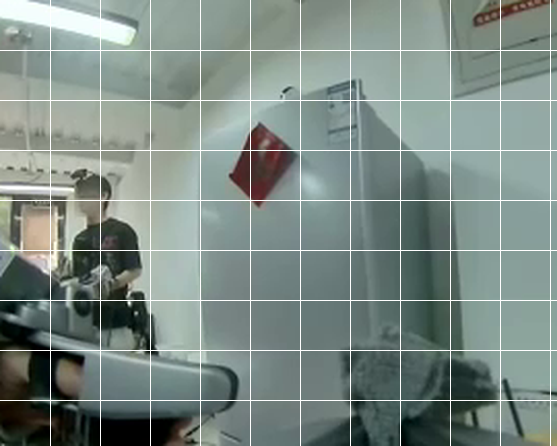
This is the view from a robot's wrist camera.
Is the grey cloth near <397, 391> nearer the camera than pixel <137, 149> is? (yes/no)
Yes.

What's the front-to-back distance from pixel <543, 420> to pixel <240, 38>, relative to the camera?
1.94 metres.

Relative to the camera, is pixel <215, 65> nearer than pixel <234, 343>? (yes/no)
No.

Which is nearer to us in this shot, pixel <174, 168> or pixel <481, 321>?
Pixel <481, 321>.

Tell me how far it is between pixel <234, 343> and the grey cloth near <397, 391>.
0.76 metres.

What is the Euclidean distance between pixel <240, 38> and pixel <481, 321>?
2.58 metres.

